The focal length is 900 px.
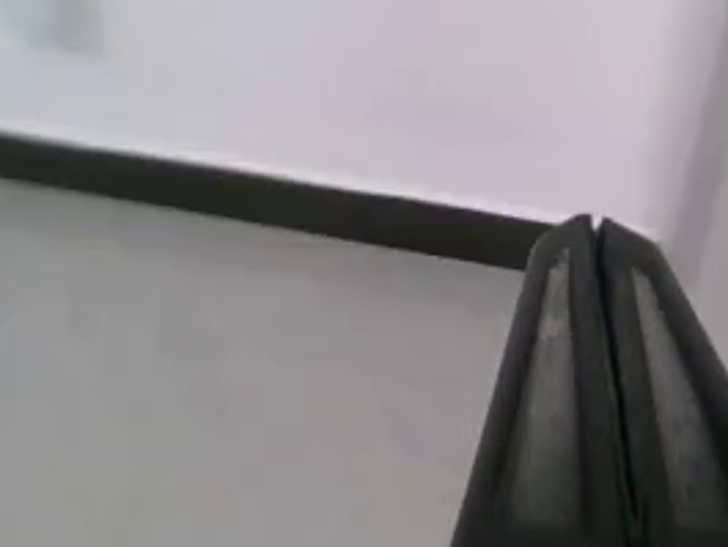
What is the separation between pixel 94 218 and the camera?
1.006 meters

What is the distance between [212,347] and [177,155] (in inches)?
7.87

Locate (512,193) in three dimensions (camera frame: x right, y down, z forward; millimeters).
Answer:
(142, -76, 838)

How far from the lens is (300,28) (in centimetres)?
79.0

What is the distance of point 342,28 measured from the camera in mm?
776

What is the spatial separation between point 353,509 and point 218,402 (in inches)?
6.73

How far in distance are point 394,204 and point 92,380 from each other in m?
0.332

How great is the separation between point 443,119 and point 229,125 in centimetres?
21.8

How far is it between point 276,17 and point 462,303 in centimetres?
31.9

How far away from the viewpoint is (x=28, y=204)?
1.028m

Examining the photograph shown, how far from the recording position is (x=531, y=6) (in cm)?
70.0

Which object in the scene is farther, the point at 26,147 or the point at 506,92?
the point at 26,147

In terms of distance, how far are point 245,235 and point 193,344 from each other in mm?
131

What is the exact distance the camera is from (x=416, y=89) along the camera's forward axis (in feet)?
2.598

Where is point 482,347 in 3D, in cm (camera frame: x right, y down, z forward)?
(11.6, 7.2, 85.9)

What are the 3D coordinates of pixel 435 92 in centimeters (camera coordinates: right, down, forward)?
(6.4, -15.9, 78.7)

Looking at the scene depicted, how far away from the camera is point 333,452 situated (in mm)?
824

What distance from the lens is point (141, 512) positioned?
814mm

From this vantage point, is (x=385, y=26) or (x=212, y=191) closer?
(x=385, y=26)

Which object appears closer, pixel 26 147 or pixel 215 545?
pixel 215 545

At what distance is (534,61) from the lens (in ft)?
2.409
